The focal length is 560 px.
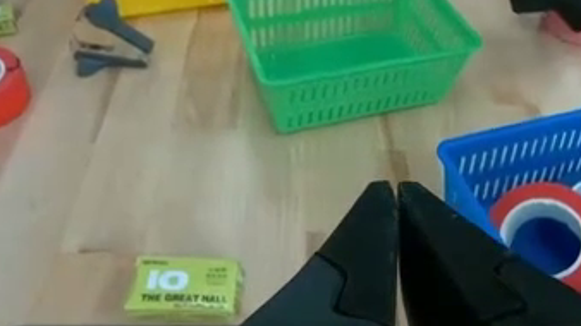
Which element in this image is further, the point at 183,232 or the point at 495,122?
the point at 495,122

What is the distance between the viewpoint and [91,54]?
41.6 centimetres

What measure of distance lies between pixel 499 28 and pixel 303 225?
0.890 ft

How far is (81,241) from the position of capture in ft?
1.055

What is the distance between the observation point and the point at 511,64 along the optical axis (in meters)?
0.434

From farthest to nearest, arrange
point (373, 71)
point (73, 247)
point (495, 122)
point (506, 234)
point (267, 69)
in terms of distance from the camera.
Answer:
1. point (267, 69)
2. point (495, 122)
3. point (373, 71)
4. point (73, 247)
5. point (506, 234)

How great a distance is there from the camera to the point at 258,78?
1.090 ft

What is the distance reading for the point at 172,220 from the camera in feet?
1.087

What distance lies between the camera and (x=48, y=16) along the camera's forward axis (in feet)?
1.507

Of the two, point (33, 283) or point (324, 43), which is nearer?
point (33, 283)

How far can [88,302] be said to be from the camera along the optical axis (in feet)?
0.978

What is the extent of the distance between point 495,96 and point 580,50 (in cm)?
11.1

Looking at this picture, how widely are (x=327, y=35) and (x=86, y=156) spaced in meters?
0.198

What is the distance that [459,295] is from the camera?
6.8 centimetres

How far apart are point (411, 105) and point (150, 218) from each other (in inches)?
7.43

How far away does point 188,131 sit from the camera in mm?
377

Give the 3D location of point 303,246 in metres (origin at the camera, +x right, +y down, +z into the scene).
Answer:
(0.008, 0.046, 0.320)

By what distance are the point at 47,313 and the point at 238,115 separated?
6.44 inches

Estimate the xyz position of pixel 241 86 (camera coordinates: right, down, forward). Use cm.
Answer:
(-3.4, -5.6, 40.9)

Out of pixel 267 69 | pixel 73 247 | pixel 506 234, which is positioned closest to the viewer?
pixel 506 234

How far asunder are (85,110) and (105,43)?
0.237 ft

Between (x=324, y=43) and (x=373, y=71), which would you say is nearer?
(x=373, y=71)

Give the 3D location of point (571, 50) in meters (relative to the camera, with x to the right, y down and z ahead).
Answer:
(0.239, -0.095, 0.449)
